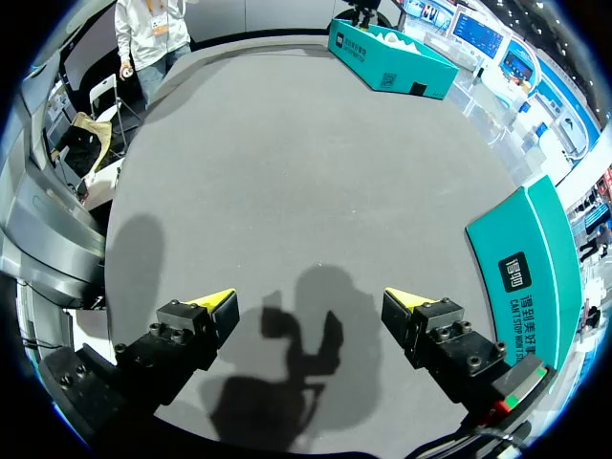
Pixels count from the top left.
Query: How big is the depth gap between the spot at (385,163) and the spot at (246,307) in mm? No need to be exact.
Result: The spot at (385,163) sits 106 mm further back.
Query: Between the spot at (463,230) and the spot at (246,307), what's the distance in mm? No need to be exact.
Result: 356 mm or so.
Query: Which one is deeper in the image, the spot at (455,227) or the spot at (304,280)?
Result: The spot at (455,227) is the farther one.
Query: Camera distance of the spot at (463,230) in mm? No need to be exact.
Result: It's about 275 mm away.
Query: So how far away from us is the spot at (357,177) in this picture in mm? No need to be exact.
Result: Approximately 300 mm.
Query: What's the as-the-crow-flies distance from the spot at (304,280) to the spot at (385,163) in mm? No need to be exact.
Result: Close to 235 mm.
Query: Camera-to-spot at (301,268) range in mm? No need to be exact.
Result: I'd say 238 mm.
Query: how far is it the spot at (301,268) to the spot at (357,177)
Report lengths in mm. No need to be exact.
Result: About 161 mm, straight-line.
